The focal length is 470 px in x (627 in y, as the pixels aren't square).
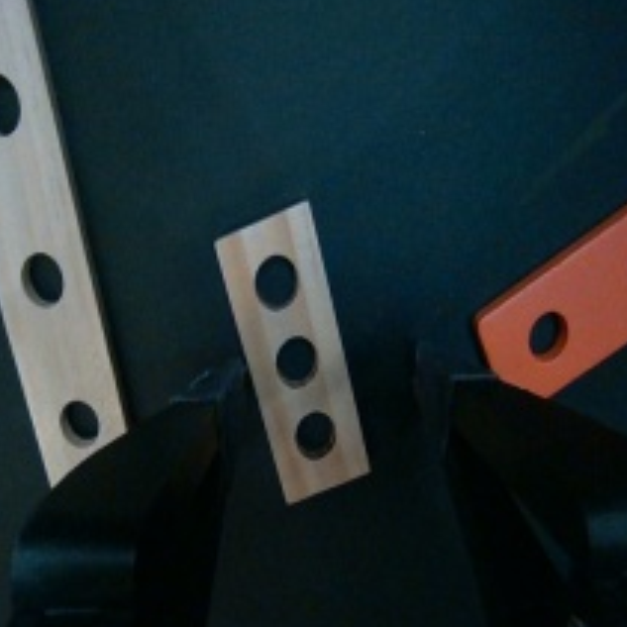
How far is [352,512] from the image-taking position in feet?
0.483

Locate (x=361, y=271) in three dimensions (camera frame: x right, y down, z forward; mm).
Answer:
(14, -9, 135)

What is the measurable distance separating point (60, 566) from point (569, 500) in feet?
0.260

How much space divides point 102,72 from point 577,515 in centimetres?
13.0

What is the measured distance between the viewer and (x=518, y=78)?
127 mm

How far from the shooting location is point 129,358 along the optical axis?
5.33 inches

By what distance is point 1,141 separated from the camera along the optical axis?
11.9 cm

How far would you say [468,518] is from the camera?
115 mm

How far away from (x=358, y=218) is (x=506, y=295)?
0.154 feet

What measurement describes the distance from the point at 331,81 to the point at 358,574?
0.373ft

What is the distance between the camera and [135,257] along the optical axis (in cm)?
13.1

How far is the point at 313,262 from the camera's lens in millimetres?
131

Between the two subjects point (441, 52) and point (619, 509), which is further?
point (441, 52)

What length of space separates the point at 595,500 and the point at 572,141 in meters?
0.088

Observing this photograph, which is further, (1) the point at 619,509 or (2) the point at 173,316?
(2) the point at 173,316

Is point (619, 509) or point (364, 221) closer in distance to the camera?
point (619, 509)

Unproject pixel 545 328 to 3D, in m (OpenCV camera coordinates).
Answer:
(0.070, 0.003, 0.141)

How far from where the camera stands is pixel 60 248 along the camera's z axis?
0.409 feet

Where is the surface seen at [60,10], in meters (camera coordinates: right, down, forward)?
(-0.065, -0.059, 0.119)

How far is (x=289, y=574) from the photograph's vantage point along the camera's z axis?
15.0 centimetres

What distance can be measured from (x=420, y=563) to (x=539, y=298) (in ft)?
0.240
